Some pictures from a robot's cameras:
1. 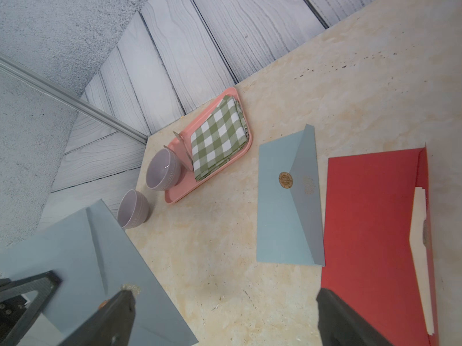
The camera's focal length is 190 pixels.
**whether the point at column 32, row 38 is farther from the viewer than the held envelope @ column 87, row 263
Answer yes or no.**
Yes.

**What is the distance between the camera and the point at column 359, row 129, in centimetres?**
30.7 cm.

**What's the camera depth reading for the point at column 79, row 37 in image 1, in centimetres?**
53.8 cm.

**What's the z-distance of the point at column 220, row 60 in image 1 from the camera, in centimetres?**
52.2 cm.

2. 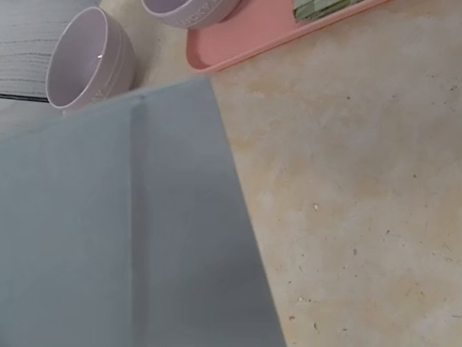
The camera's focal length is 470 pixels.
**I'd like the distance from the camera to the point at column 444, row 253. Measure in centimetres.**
28.0 cm.

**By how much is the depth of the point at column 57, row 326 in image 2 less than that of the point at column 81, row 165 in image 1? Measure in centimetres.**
56.8 cm.

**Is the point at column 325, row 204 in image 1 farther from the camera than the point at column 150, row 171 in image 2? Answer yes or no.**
Yes.

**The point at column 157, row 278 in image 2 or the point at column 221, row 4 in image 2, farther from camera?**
The point at column 221, row 4 in image 2.

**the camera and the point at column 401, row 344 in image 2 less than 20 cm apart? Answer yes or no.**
No.

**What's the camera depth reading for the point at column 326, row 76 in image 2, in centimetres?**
36.9 cm.

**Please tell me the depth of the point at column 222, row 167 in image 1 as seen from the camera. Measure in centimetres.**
45.3 cm.

